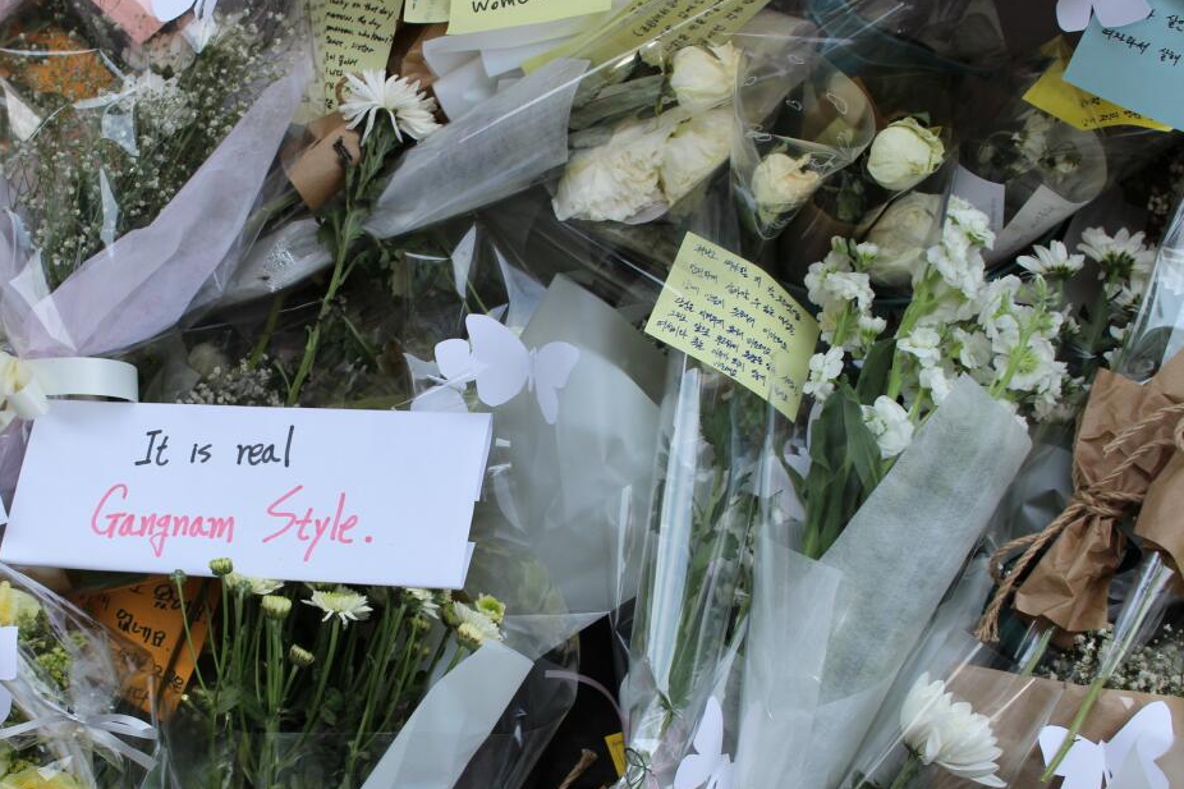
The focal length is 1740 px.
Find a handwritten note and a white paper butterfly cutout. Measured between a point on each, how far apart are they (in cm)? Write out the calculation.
Handwritten note: pixel (249, 494), depth ≈ 85.0 cm
White paper butterfly cutout: pixel (499, 370), depth ≈ 84.2 cm
Gap across the image ≈ 13.5 cm
Depth gap = 85.0 - 84.2 = 0.8 cm
Distance = √(gap across the image² + depth gap²) = √(13.5² + 0.8²) = 13.5 cm
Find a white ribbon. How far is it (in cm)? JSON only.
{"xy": [32, 384], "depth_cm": 87.6}
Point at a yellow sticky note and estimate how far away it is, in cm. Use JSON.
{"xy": [737, 322], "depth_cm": 84.6}
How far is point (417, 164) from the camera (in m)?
0.888
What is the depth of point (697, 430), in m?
0.845
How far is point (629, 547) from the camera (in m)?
0.849
